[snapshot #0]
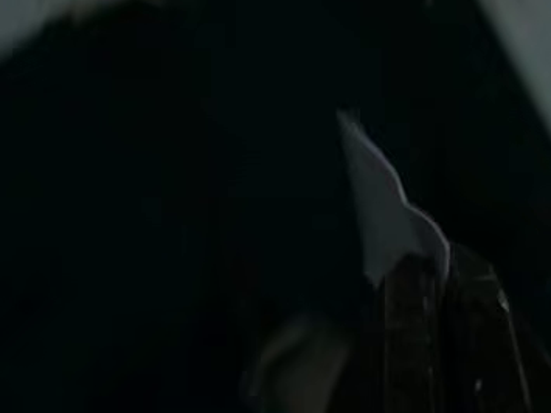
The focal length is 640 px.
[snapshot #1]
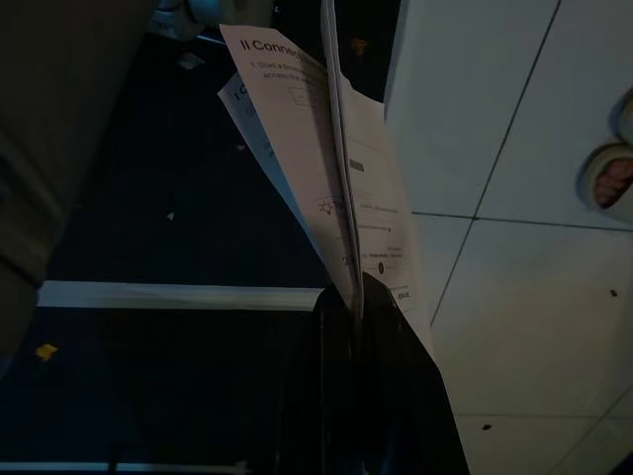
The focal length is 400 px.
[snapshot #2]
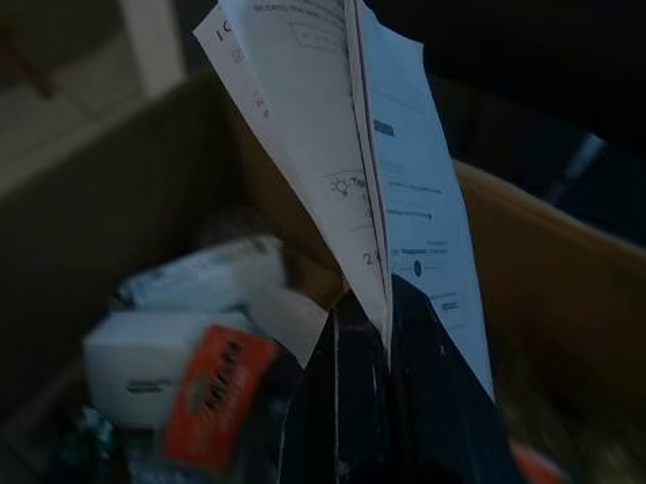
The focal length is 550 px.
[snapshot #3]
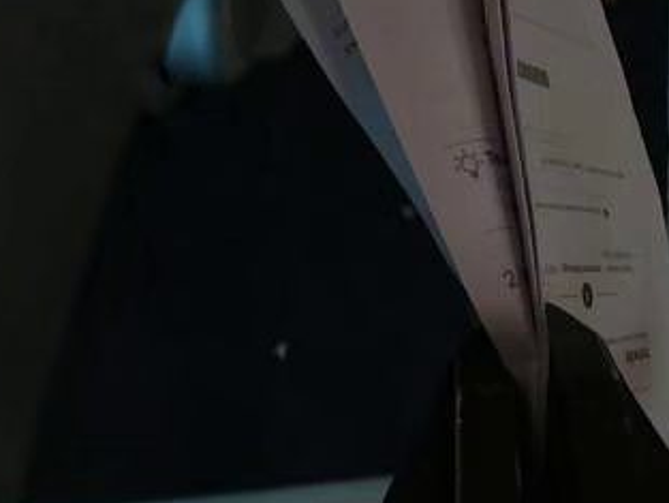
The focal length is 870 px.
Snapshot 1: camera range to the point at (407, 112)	0.541 m
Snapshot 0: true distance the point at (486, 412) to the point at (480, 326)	0.013 m
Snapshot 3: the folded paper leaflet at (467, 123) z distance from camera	0.096 m
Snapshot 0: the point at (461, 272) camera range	0.090 m
